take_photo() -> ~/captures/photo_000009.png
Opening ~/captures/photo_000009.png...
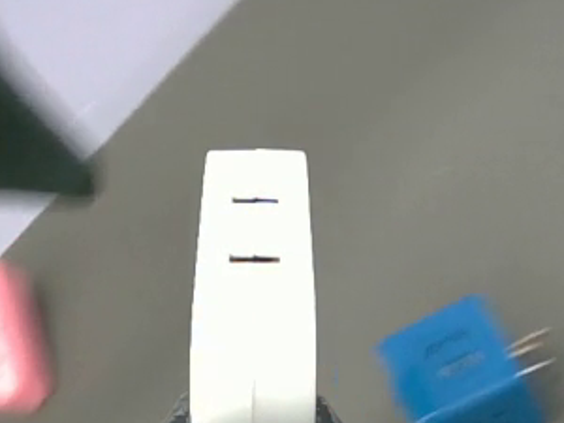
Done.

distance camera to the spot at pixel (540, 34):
568 mm.
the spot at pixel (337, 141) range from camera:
593 mm.
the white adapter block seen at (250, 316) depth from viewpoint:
97 mm.
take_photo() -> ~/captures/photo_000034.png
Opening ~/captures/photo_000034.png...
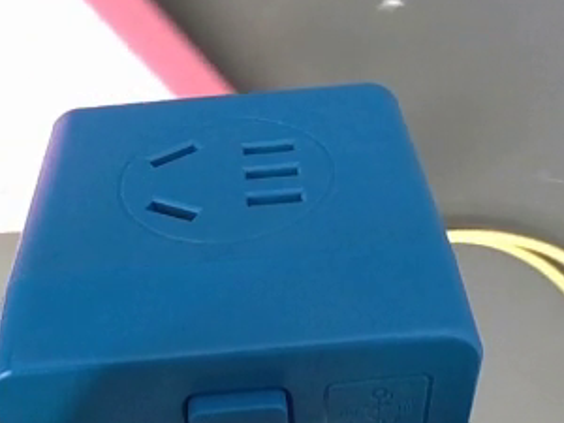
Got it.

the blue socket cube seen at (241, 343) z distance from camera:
82 mm.
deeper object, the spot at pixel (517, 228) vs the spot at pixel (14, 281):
The spot at pixel (517, 228).
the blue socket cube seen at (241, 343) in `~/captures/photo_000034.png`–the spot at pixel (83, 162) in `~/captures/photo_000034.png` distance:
45 mm.
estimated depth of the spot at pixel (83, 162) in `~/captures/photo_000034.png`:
111 mm.
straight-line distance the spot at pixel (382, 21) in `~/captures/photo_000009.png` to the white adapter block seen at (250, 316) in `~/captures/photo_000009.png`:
604 mm.
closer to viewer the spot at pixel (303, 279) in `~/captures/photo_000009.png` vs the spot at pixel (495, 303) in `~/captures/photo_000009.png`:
The spot at pixel (303, 279) in `~/captures/photo_000009.png`.
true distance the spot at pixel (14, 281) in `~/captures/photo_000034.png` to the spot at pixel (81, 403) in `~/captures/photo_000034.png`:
19 mm.
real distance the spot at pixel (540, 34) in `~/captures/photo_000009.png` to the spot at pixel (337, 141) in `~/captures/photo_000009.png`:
169 mm.
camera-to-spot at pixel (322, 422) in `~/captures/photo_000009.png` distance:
121 mm.
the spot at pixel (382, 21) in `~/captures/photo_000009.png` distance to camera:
667 mm.
